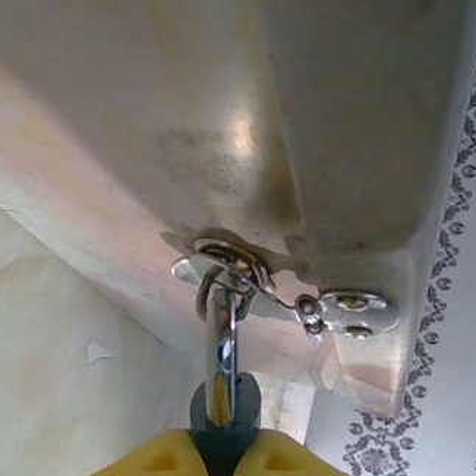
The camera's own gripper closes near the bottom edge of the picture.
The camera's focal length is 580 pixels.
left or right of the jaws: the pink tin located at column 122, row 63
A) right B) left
B
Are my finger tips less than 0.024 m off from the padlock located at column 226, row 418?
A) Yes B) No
A
